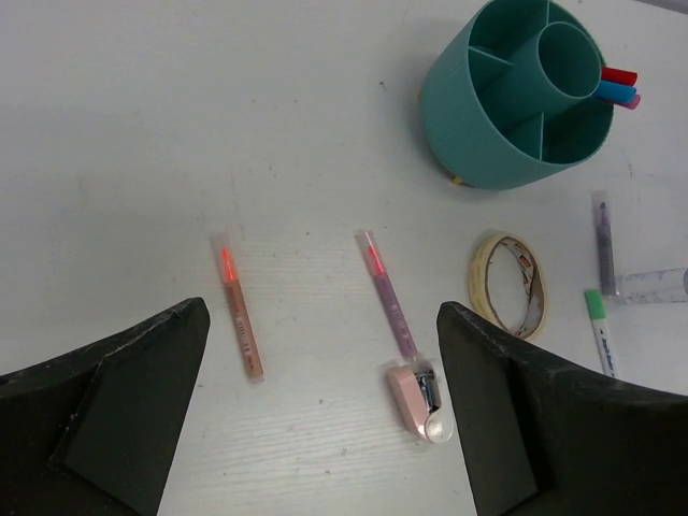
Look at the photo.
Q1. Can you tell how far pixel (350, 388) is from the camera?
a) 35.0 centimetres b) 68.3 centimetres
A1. a

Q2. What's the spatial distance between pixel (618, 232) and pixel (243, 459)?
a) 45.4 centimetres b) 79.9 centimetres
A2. a

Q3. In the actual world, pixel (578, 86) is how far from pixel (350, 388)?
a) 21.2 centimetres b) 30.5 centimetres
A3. b

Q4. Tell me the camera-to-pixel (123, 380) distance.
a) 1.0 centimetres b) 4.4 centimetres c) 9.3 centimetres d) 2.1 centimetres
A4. c

